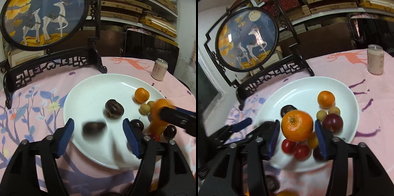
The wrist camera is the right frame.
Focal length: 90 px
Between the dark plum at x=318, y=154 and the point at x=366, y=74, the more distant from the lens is the point at x=366, y=74.
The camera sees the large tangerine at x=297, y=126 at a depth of 4.3 inches.
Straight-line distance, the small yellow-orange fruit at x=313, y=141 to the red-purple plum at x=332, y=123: 1.7 inches.
